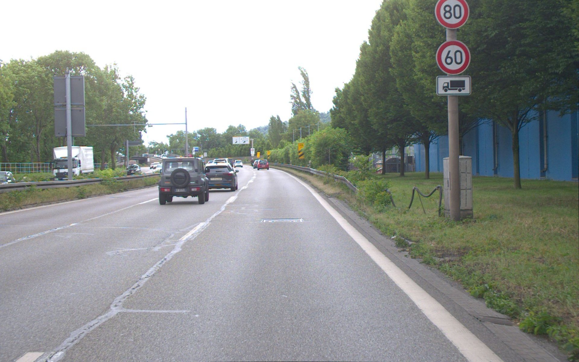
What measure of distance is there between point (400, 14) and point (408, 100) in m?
5.96

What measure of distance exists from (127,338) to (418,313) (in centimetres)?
315

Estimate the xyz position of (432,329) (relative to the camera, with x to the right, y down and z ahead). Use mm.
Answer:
(1345, 1405, 9614)

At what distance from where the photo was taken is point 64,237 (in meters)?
21.0

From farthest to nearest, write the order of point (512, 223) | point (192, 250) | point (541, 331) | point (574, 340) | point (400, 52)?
point (400, 52) → point (512, 223) → point (192, 250) → point (541, 331) → point (574, 340)

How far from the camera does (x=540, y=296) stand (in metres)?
11.0

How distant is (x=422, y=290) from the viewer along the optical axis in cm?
1263

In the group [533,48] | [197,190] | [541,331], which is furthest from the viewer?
[197,190]

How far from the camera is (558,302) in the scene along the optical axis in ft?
34.1

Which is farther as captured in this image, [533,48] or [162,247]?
[533,48]

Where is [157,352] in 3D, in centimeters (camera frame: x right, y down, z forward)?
(-105, 140, 834)

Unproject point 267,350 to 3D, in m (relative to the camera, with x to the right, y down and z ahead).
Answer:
(-0.17, 1.41, 8.49)

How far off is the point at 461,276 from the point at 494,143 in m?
62.9

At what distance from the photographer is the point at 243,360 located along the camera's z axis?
7.90 metres

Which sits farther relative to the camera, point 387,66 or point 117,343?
point 387,66

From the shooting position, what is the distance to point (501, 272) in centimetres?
1312

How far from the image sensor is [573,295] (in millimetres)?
10630

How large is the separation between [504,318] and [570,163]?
46529mm

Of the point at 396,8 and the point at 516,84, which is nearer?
the point at 516,84

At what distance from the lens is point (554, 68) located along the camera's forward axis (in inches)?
1132

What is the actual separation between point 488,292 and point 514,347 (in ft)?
9.89

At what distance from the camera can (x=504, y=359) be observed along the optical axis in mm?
8179

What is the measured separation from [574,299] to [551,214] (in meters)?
14.6
